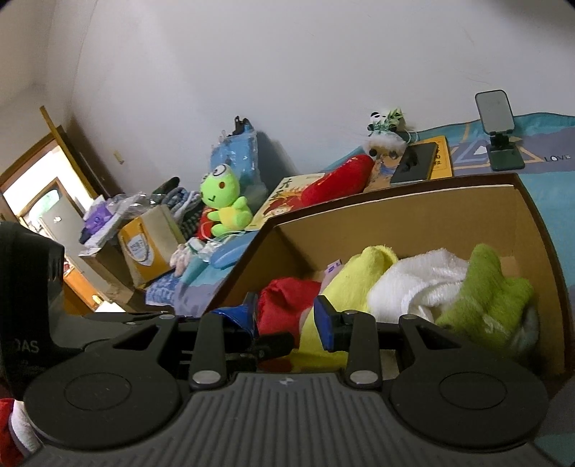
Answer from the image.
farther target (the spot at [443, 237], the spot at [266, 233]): the spot at [266, 233]
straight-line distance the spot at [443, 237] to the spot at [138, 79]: 1.153 metres
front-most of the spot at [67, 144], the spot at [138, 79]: the spot at [138, 79]
